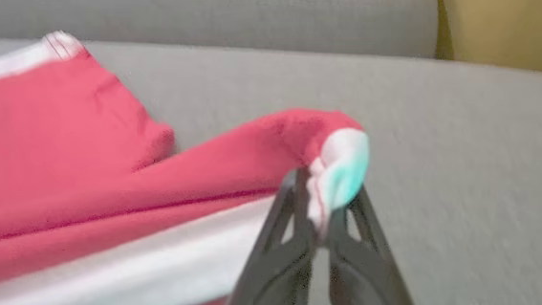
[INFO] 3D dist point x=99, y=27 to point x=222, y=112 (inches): 8.9
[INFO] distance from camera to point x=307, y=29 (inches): 17.3
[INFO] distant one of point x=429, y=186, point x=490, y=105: point x=490, y=105
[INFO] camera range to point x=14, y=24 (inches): 18.0
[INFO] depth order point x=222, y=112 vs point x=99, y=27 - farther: point x=99, y=27
